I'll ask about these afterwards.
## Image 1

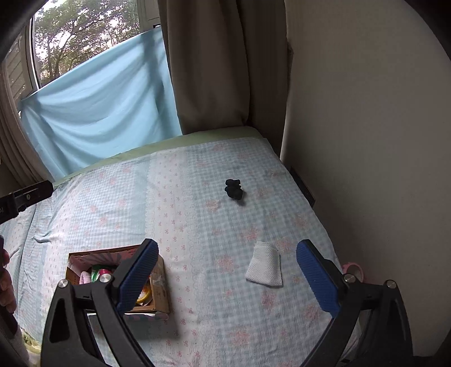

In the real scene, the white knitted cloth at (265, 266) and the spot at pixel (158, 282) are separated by 0.263 metres, point to point.
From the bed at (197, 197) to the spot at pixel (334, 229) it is 0.574 metres.
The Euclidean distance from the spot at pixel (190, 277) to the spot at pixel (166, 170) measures 0.446 metres.
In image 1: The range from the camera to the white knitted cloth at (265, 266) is 0.392 metres.
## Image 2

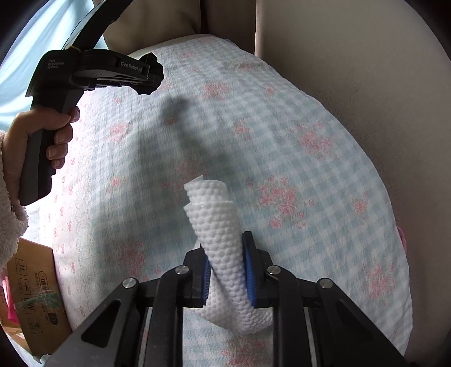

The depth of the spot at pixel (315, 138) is 0.195 metres.
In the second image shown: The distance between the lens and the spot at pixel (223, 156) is 0.199 metres.
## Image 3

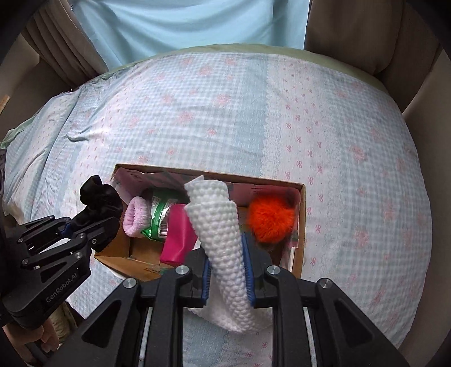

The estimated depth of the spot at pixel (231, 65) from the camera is 0.443 metres.
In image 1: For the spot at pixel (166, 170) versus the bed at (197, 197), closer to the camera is the bed at (197, 197).
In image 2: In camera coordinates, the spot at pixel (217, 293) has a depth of 0.097 metres.
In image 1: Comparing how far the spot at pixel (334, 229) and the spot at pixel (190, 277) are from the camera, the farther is the spot at pixel (334, 229).
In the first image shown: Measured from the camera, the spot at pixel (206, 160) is 0.699 metres away.
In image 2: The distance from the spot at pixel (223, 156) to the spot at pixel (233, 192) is 0.047 metres.
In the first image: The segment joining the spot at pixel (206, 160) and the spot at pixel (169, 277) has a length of 0.466 metres.
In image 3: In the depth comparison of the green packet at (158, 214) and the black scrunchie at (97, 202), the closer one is the black scrunchie.
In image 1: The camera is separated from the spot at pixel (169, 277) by 0.414 metres.
